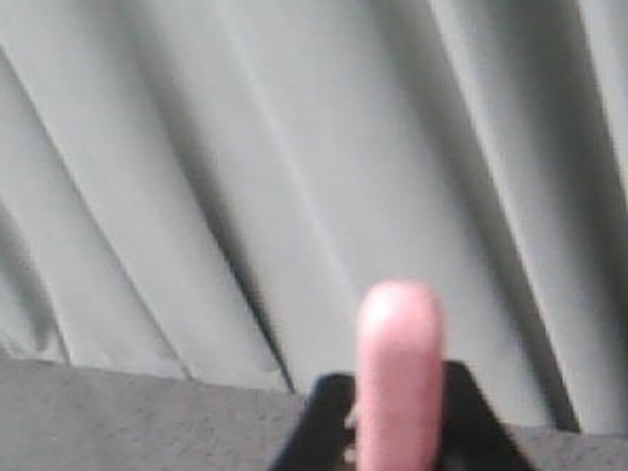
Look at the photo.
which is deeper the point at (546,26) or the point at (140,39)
The point at (140,39)
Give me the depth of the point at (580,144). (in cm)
53.1 centimeters
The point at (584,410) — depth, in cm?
59.9 centimeters
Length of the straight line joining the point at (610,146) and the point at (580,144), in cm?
1.7 centimeters
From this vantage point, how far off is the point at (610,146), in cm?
51.9 centimeters
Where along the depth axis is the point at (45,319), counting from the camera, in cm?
87.4 centimeters
